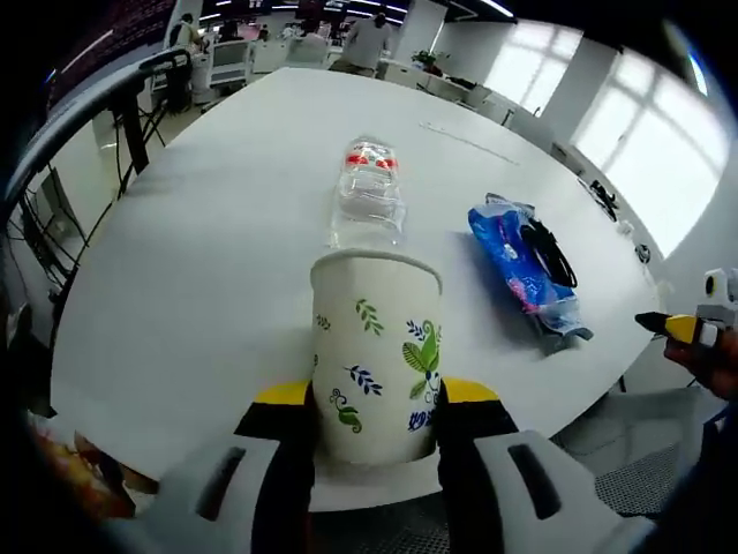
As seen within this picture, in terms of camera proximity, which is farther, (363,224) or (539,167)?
(539,167)

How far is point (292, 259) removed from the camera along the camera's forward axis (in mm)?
179

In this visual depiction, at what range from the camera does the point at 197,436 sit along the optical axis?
8.9 centimetres

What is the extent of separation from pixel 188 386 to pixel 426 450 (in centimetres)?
13.8

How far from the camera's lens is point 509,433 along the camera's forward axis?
0.059 meters

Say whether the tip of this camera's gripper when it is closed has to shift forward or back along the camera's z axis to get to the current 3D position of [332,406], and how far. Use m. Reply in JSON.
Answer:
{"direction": "back", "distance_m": 0.041}

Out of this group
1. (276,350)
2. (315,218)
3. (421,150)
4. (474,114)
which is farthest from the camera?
(474,114)

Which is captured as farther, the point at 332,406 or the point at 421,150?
the point at 421,150

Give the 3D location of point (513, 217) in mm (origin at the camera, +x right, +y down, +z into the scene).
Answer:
(150, -63, 232)

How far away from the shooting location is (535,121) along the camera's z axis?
4.389ft

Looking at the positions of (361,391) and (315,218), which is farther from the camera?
(315,218)

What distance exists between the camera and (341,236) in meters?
0.173

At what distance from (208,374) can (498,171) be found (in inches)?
21.87

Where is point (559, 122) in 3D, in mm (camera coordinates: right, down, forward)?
(2362, -1955, 1992)

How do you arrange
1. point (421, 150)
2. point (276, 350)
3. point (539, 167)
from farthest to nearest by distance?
point (539, 167), point (421, 150), point (276, 350)

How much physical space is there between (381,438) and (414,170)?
0.317 meters

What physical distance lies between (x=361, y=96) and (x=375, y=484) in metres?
0.716

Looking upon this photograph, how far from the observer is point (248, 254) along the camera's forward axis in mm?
170

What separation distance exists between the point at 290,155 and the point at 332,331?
0.256 meters

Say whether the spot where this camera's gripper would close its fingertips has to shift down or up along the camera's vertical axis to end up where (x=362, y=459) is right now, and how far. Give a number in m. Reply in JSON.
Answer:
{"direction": "down", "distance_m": 0.019}

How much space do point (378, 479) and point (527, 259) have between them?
0.790 feet

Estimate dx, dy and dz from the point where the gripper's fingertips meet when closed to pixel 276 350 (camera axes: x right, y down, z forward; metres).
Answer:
(-0.060, -0.003, 0.013)

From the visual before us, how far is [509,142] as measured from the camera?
0.704 m

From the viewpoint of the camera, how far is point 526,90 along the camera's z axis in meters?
2.449

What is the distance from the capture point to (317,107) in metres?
0.387

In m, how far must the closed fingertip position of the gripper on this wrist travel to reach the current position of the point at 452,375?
0.069

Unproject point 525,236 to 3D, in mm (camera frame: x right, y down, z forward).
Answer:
(169, -44, 239)
